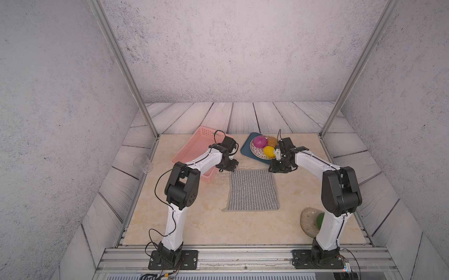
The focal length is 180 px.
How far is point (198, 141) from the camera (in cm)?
119.8
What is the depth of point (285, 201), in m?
0.931
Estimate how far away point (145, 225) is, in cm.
85.7
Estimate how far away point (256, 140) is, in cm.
113.1
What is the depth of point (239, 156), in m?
1.113
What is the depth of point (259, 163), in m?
1.070
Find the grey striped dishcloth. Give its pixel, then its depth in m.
(253, 189), 0.960 m
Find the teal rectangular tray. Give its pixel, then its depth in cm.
(246, 149), 114.3 cm
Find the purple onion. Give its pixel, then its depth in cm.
(260, 141), 110.8 cm
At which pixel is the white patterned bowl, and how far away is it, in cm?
(258, 152), 111.9 cm
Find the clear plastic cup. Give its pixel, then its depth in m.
(142, 162), 1.044 m
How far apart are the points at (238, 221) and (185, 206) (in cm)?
38.7
